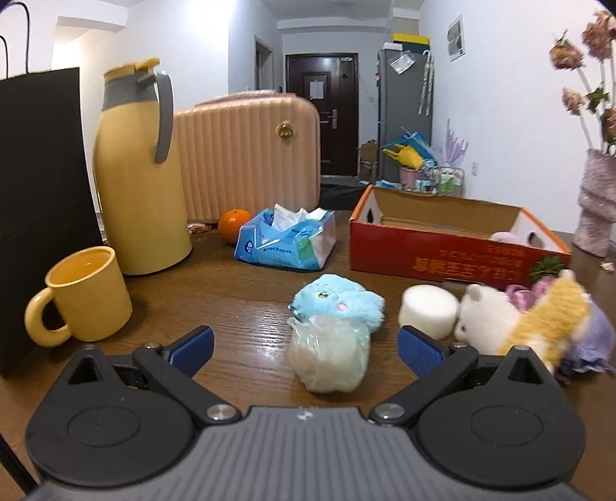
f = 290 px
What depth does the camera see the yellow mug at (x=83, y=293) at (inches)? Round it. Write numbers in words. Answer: Nine inches
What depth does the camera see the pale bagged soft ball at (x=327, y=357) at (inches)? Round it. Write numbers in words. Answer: Seven inches
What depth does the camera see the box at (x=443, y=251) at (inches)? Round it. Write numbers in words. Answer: Thirteen inches
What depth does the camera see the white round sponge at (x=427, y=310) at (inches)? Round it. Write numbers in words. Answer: Ten inches
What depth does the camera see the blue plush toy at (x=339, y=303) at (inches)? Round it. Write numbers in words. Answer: Eleven inches
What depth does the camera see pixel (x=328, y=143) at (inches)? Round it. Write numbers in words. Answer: One hundred seventy-seven inches
